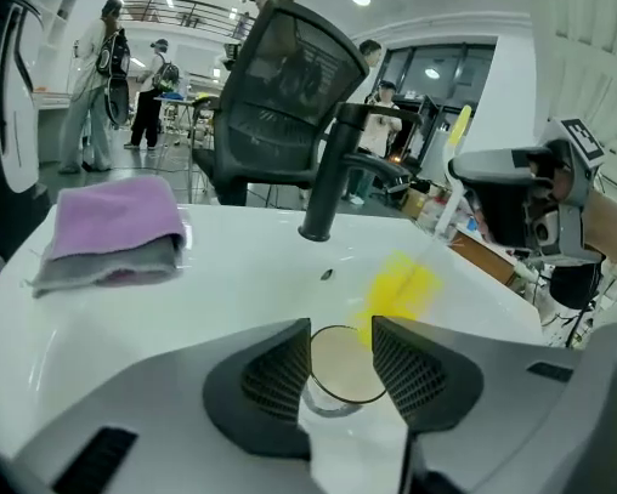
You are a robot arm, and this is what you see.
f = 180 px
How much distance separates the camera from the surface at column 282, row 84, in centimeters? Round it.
48 cm
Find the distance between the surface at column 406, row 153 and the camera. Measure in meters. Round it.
3.25 m
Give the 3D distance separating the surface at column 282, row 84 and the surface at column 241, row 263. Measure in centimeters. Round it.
63 cm
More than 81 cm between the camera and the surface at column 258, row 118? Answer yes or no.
no
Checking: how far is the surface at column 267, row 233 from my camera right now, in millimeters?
236 mm
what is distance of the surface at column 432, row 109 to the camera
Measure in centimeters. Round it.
289 cm
